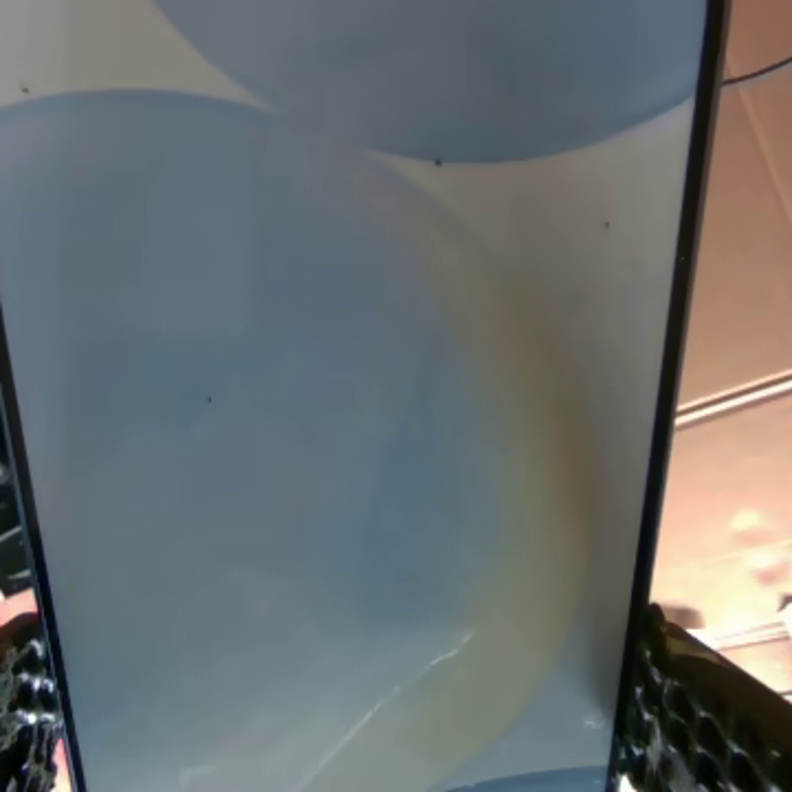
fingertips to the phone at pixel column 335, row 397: 0.038 meters
